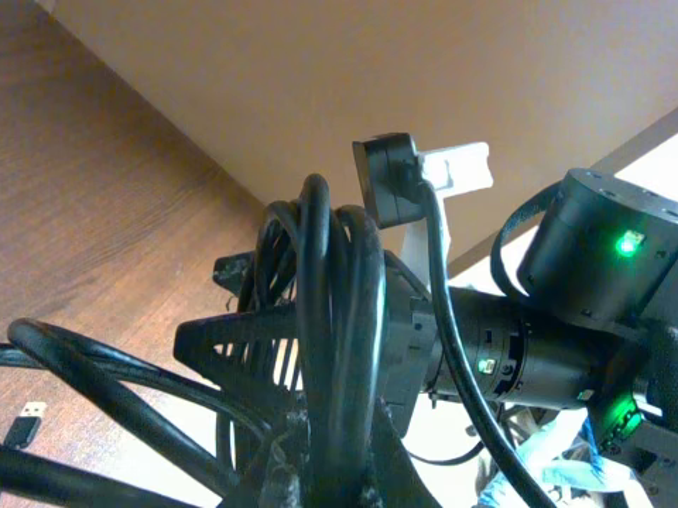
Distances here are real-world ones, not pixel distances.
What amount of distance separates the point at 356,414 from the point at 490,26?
27.41 inches

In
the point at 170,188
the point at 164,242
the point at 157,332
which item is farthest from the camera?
the point at 170,188

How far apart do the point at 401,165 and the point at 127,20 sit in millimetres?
767

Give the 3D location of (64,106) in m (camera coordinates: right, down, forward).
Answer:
(-0.403, -0.216, 0.670)

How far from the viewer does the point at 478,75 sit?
679 mm

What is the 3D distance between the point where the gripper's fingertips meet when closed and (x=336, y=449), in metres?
0.015

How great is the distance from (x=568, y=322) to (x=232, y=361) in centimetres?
15.5

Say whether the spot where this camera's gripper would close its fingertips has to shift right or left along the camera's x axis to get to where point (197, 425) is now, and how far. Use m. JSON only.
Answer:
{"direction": "left", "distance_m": 0.159}

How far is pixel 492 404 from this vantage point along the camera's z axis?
255mm

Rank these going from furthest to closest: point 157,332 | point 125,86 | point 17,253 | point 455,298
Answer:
point 125,86 > point 157,332 > point 17,253 > point 455,298

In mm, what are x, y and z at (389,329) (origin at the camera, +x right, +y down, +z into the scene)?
(20, 30, 184)

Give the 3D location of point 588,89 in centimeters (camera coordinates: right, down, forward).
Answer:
(35.9, -23.7, 65.3)

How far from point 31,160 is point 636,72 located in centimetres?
81.4

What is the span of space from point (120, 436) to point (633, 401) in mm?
447

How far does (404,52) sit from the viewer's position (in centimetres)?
69.0

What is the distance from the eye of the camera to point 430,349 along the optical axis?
192 mm

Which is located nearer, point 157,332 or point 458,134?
point 157,332

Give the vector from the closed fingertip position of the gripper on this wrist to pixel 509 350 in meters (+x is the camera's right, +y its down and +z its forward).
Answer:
(0.083, 0.013, 0.127)

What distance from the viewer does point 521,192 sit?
2.453 ft

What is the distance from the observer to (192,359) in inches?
7.06

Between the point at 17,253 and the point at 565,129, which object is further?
the point at 565,129

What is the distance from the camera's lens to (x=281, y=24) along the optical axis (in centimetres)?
71.5

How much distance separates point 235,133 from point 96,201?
0.961 feet

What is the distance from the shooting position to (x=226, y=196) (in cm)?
81.3

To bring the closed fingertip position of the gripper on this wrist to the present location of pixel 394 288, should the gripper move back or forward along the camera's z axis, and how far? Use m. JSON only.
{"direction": "forward", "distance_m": 0.096}

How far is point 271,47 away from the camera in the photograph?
0.735 metres
